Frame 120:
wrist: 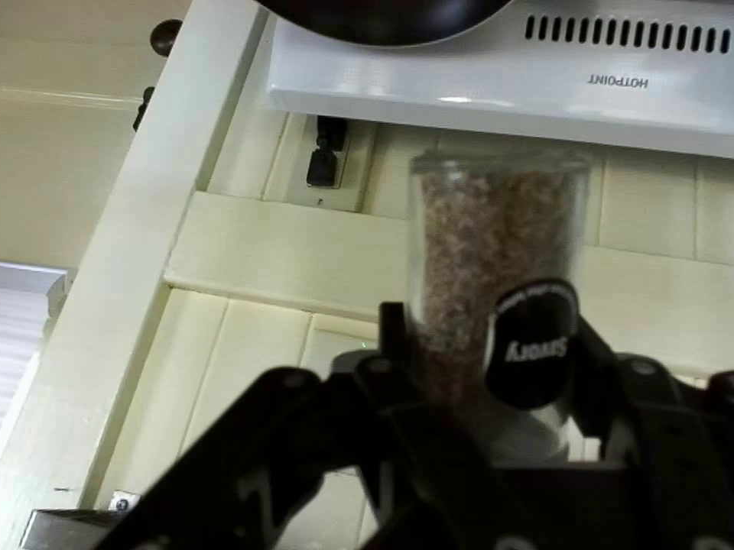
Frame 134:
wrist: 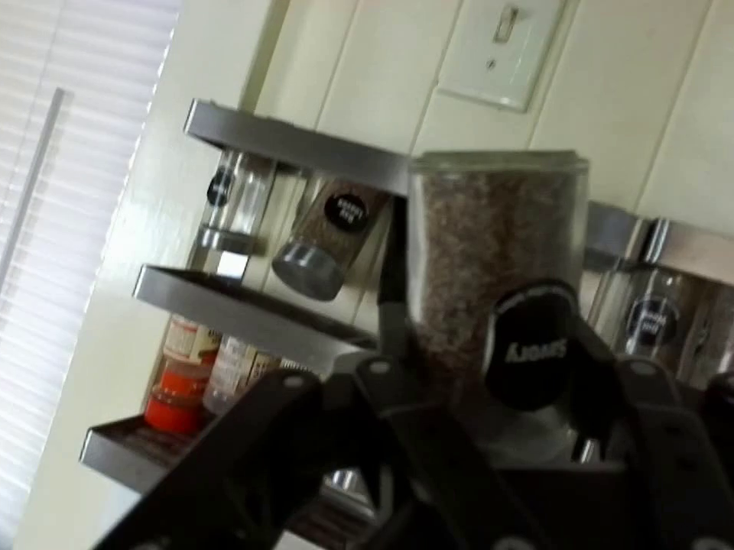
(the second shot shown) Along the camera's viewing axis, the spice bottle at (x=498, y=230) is 12.7 cm out.
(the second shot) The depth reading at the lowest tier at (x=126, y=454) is 38.8 cm.
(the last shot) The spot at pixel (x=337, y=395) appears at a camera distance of 12.3 cm.
